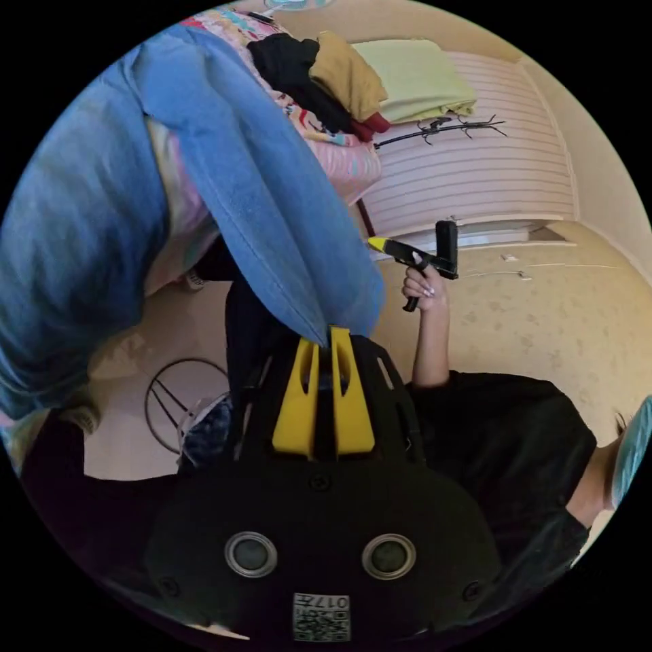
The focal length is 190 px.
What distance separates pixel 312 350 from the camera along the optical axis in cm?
10.6

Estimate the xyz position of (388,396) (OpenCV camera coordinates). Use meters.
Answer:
(0.026, 0.027, 0.079)

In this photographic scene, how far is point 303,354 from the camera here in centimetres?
9.9

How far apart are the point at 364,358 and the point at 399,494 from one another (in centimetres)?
6.5

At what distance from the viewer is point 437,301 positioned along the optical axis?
1.206 ft

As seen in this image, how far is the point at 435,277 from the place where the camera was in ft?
1.118

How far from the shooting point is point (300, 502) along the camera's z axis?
0.040m

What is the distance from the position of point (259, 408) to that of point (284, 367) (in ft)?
0.081

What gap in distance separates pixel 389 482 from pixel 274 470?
35 millimetres

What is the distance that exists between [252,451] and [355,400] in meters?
0.045

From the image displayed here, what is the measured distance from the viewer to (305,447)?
6.1cm

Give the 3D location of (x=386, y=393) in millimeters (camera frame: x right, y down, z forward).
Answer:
(25, 27, 80)

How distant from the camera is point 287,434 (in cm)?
6.4

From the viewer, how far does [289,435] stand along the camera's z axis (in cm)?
6.4

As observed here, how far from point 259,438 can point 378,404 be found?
49 mm

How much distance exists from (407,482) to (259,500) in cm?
4.3

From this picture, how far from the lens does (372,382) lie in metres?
0.085

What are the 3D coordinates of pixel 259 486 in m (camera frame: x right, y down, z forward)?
(-0.020, 0.045, 0.043)
